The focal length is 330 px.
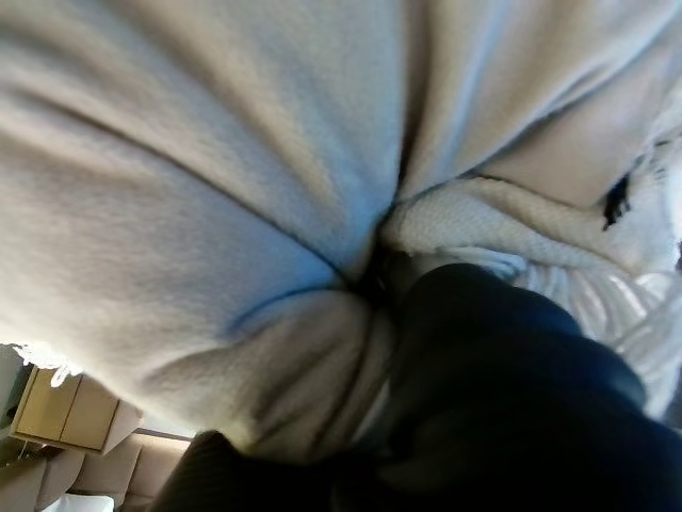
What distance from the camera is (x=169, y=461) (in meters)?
1.440
